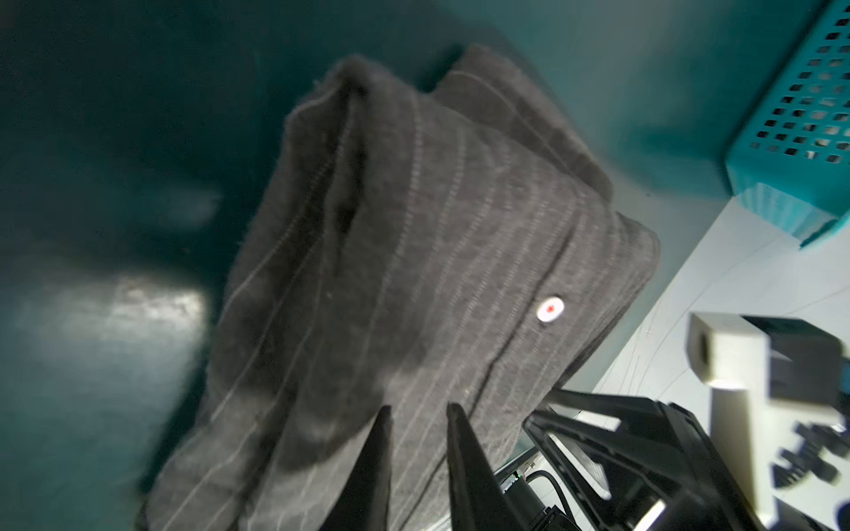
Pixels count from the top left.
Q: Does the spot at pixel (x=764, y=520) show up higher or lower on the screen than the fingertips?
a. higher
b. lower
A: b
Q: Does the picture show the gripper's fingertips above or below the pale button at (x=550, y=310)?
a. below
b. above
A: a
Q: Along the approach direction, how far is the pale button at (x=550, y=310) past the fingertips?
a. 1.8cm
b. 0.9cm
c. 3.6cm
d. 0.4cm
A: c
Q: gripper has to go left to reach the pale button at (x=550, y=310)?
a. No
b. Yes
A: a
